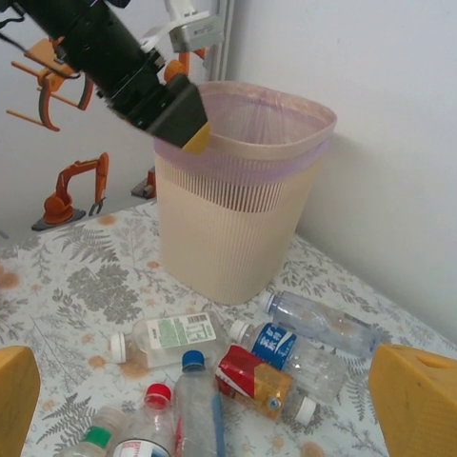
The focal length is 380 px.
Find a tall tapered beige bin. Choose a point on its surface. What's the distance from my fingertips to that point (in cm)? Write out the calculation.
Where the fingertips would meet: pixel (204, 364), depth ≈ 9.4 cm
Tall tapered beige bin: pixel (239, 228), depth ≈ 53.2 cm
Forward = object depth − fingertip depth = 53.2 − 9.4 = 43.8 cm
Right of the fingertips ≈ 5.3 cm
Down from the fingertips ≈ -3.2 cm
Distance = √(forward² + right² + down²) = √(43.8² + 5.3² + (-3.2)²) = 44.2 cm
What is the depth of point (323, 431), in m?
0.476
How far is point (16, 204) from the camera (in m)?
0.772
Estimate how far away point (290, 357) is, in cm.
50.1
